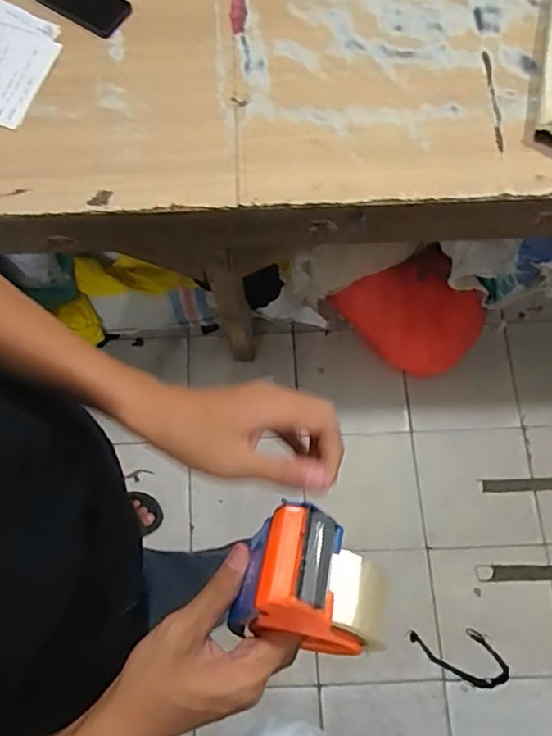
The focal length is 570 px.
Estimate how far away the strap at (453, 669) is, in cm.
143.1
